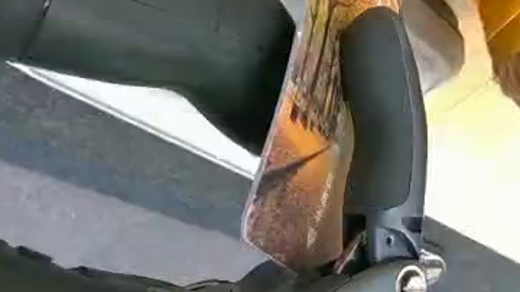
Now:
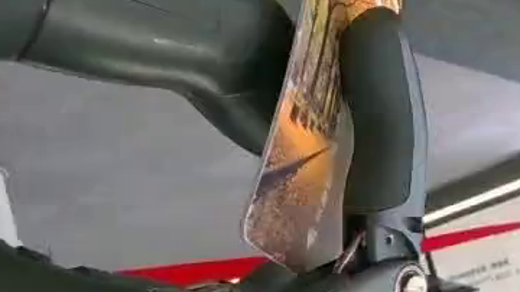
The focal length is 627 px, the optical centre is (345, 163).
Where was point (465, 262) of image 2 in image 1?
out of view
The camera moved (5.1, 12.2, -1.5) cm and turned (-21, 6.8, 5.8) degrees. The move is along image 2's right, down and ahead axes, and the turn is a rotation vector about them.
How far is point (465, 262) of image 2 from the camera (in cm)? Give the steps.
Match in image 1: out of view, so can't triangulate
Estimated depth ≈ 554.6 cm
